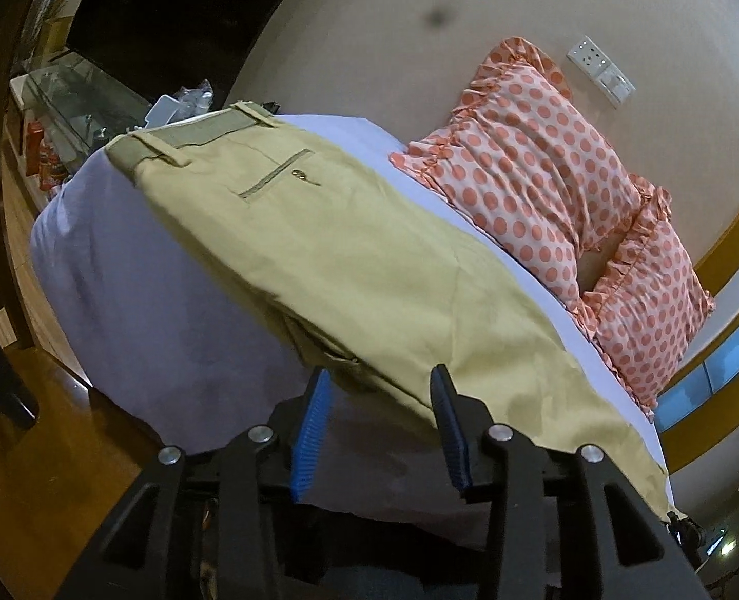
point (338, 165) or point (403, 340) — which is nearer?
point (403, 340)

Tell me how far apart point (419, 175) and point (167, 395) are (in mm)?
457

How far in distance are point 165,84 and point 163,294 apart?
704 mm

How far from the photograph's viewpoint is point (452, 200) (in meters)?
0.482

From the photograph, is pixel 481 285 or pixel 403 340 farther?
pixel 481 285

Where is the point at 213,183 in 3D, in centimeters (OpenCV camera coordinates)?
(-8.8, -6.5, 15.3)

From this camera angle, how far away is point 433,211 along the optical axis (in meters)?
0.409

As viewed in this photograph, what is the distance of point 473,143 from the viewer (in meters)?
0.486

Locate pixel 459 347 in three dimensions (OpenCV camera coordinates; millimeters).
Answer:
(60, 32, 204)

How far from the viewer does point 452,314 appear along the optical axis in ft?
0.732

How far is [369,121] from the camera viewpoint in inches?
23.24

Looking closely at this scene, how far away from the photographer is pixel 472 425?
0.080 meters

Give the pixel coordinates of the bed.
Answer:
[125, 296]

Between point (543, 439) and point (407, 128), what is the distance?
656mm

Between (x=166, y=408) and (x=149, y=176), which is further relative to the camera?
(x=166, y=408)

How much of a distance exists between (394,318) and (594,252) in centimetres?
73.5

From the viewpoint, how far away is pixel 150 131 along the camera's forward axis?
0.144m

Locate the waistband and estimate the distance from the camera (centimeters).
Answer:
[187, 136], 16.8 centimeters

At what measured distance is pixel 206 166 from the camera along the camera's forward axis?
0.518 feet
